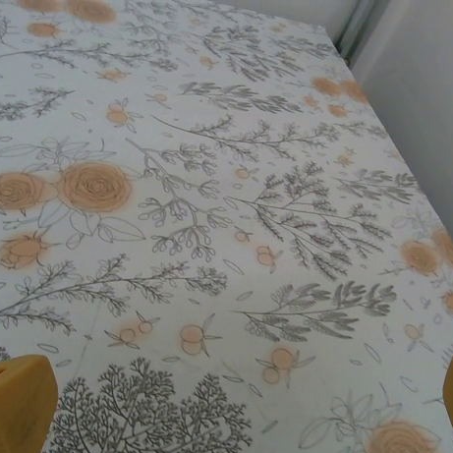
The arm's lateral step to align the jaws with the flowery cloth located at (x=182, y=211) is 4.0 cm to the left.
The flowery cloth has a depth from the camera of 23.2 cm.
